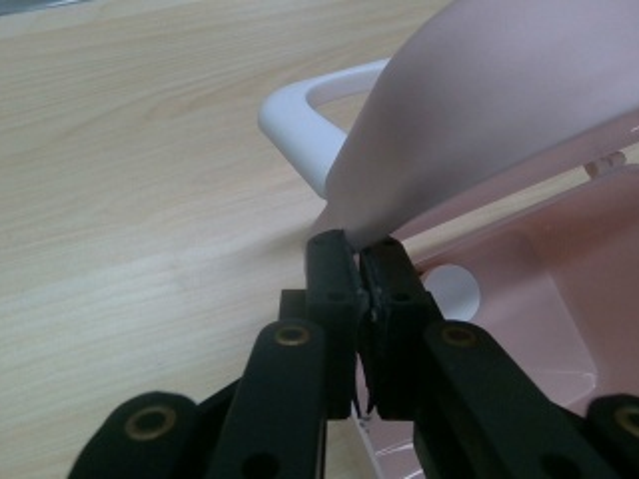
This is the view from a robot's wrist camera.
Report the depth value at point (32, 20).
Measured from the camera, point (32, 20) is 336mm away.

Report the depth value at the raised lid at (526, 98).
Measured from the camera, the raised lid at (526, 98) is 66mm away.

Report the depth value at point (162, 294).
Measured from the camera, point (162, 294) is 311mm away.

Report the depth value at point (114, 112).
Measured from the camera, point (114, 112) is 332mm away.

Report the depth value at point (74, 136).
Measured from the camera, point (74, 136) is 324mm away.

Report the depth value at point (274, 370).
Measured from the camera, point (274, 370) is 64mm away.

